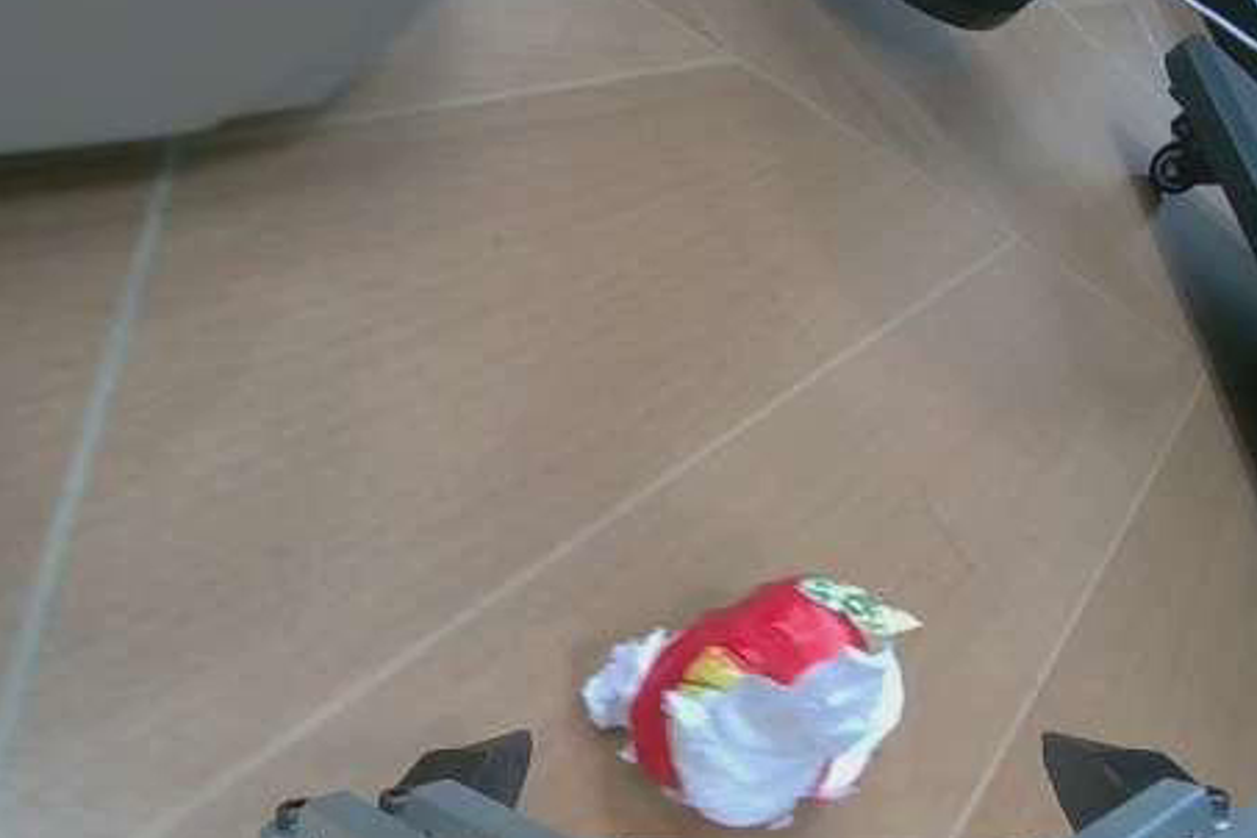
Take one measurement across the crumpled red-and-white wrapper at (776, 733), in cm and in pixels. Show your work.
Physical size ≈ 5.2 cm
Endpoints: (726, 605), (805, 804)
Size in the image = √((805 - 726)² + (804 - 605)²) = 214 px
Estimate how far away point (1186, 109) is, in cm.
77.5
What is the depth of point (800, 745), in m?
0.234
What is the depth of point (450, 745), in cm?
24.9
